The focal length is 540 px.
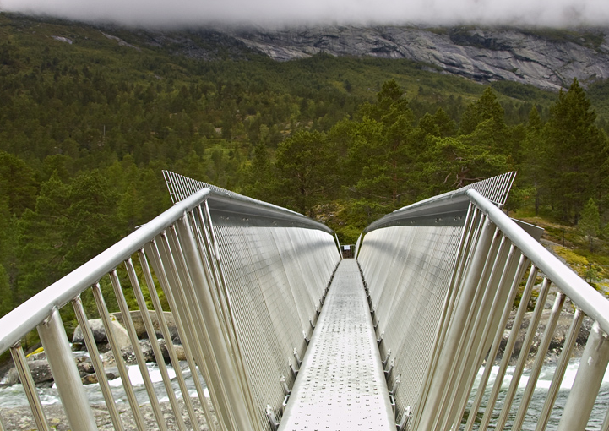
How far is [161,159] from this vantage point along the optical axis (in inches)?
3016

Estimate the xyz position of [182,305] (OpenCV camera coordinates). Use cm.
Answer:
(-56, 41, 253)

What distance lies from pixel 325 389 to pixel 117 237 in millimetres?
36880

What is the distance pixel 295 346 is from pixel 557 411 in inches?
229

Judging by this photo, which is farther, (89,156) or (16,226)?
(89,156)

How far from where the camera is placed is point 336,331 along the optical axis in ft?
22.9

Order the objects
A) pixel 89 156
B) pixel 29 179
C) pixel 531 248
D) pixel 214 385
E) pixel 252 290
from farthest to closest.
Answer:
1. pixel 89 156
2. pixel 29 179
3. pixel 252 290
4. pixel 214 385
5. pixel 531 248

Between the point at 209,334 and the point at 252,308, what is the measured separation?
1175 mm

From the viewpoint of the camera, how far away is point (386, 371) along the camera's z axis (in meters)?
5.14

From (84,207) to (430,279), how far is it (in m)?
40.2

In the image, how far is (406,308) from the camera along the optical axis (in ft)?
16.8

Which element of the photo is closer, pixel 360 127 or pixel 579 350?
pixel 579 350

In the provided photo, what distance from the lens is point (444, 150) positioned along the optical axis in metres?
36.6

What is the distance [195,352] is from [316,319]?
5.43 meters

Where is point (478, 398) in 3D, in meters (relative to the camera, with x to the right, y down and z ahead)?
(0.71, 0.74, 2.19)

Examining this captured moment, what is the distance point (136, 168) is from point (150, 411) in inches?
2420

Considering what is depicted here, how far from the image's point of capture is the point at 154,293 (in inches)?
73.0

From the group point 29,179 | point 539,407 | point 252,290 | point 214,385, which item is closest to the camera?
point 214,385

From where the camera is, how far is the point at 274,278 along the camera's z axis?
5.46 meters

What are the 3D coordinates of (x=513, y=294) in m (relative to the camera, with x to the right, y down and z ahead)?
(0.78, 0.29, 2.01)

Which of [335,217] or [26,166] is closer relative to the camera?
[335,217]

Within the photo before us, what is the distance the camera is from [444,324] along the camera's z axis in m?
3.12

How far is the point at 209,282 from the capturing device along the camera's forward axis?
9.83ft
